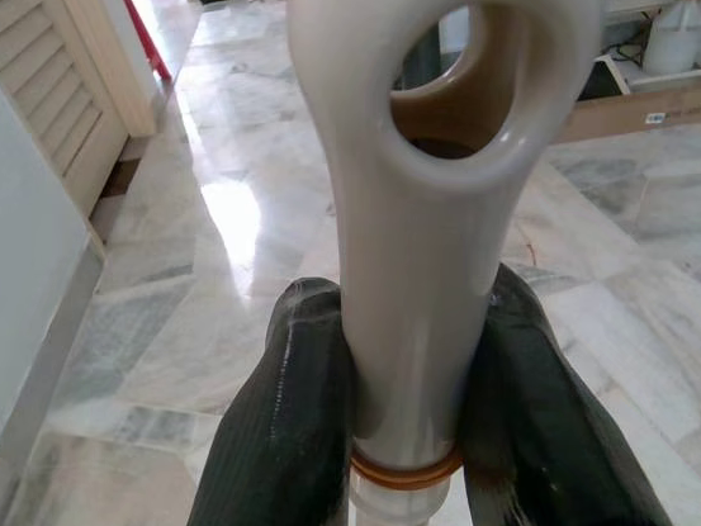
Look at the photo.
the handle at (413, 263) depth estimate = 6.1 centimeters
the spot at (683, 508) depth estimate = 75.1 centimeters
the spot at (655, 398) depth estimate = 87.5 centimeters
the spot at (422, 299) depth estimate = 6.4 centimeters
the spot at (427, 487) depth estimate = 9.4 centimeters
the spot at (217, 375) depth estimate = 104.6 centimeters
